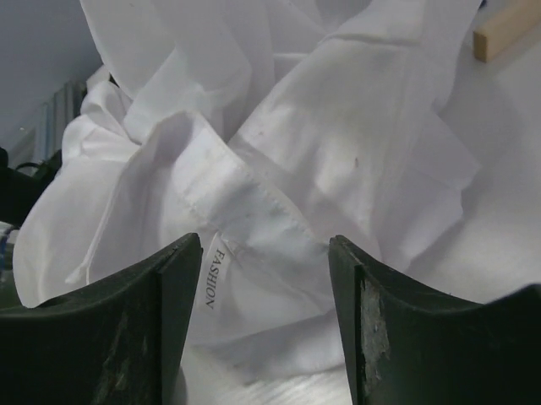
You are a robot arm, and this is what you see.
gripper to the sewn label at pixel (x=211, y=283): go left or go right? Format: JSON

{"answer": "left"}

